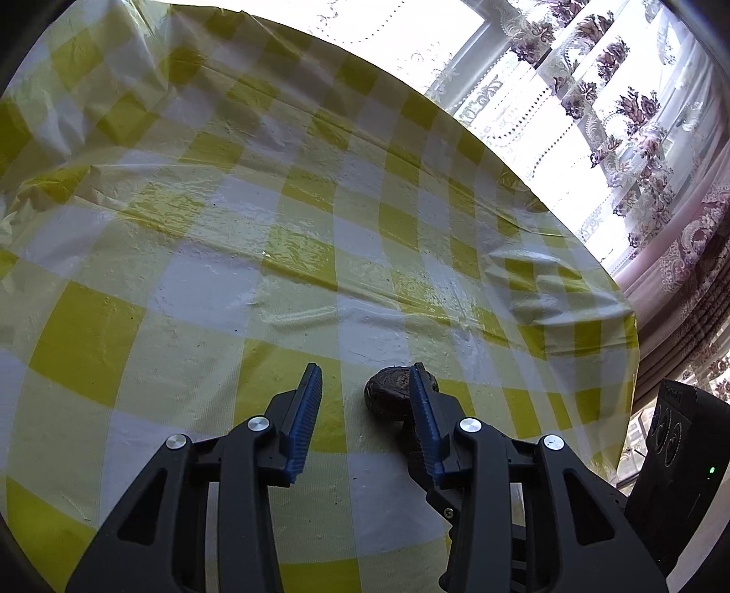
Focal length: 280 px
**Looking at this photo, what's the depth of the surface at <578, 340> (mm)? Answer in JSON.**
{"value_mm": 351}

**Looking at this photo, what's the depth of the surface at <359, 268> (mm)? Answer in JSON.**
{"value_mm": 237}

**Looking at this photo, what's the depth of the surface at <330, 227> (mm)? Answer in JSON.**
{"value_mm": 254}

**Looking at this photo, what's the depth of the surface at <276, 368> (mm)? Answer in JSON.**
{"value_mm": 139}

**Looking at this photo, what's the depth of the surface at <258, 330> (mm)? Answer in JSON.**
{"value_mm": 147}

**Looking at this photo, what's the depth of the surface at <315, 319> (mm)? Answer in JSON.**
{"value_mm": 175}

